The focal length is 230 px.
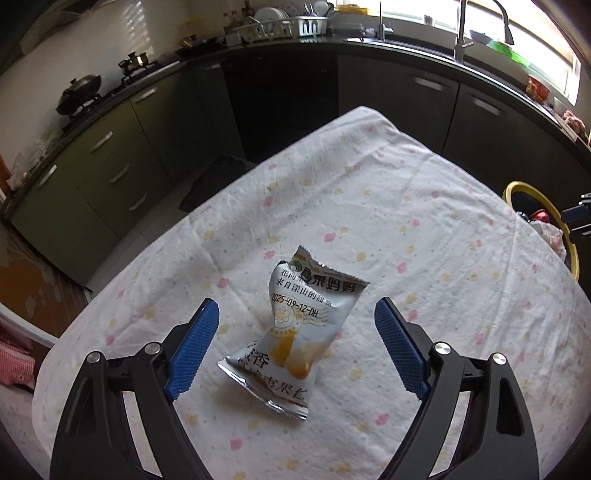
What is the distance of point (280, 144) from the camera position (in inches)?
40.95

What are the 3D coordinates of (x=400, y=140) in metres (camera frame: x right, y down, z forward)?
(0.135, -0.130, 0.243)

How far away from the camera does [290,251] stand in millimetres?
169

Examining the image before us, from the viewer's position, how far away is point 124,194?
37.84 inches

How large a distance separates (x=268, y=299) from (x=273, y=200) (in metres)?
0.079

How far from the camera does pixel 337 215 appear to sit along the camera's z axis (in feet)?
0.605

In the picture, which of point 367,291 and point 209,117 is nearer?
point 367,291

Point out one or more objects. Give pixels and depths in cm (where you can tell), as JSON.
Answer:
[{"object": "wok", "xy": [79, 92]}, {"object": "yellow-rimmed bin", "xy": [532, 188]}, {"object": "dish rack", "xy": [284, 24]}, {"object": "flowered tablecloth", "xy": [406, 221], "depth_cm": 17.5}, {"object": "crumpled silver snack wrapper", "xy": [291, 332], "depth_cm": 10.2}, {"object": "dark kitchen cabinets", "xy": [110, 147], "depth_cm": 76.9}]

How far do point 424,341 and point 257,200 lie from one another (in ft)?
0.486

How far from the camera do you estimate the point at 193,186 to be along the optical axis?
1349mm

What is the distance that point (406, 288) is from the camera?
0.469 feet

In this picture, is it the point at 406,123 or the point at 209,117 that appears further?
the point at 209,117

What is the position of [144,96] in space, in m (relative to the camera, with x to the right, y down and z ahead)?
(-0.748, -0.741, 0.776)

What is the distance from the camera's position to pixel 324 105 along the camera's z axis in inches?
28.84

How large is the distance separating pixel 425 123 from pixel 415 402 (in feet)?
2.428

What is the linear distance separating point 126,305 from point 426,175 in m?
0.301

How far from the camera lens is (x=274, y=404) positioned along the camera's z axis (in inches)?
4.05

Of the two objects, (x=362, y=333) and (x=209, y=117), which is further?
(x=209, y=117)
